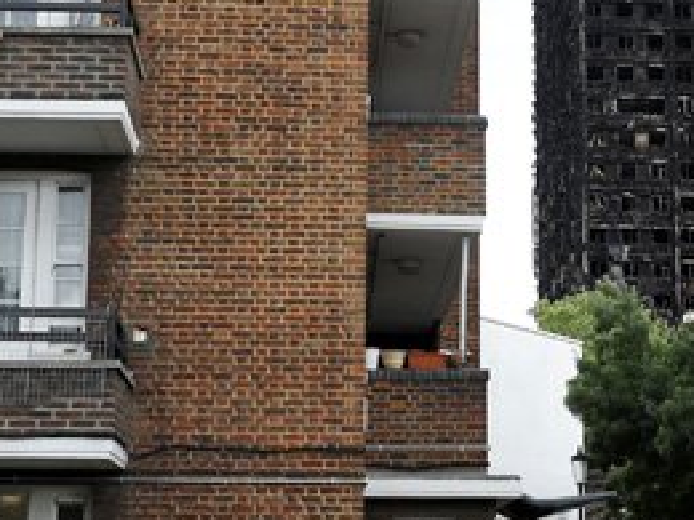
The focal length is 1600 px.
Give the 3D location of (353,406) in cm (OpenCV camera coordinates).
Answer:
(7, 143, 1553)

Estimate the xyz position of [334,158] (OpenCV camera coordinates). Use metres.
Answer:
(-0.12, -1.01, 16.04)

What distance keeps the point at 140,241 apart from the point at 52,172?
3.79 ft

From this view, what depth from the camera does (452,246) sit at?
17924 mm

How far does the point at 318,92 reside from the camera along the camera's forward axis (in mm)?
16172

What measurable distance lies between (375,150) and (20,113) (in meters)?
3.86

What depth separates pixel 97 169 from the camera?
52.6 feet

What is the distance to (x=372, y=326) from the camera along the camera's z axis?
22.6 metres

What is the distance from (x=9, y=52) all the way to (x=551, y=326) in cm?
4911

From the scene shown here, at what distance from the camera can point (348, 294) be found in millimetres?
15747

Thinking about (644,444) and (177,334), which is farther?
(644,444)

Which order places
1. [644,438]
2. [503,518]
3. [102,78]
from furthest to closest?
[644,438] > [503,518] > [102,78]

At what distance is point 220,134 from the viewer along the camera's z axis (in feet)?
52.8

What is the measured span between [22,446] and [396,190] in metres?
4.88

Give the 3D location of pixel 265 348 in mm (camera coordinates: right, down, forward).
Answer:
(-795, 865, 15665)

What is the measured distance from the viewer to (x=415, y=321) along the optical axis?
22.2 metres

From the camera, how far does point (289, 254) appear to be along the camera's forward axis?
1586cm

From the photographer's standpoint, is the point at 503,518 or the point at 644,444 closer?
the point at 503,518

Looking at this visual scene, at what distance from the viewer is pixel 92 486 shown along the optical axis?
1537 centimetres

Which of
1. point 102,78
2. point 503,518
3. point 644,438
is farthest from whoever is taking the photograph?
point 644,438

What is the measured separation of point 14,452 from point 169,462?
1635 mm

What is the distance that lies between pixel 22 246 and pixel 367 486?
4.19m
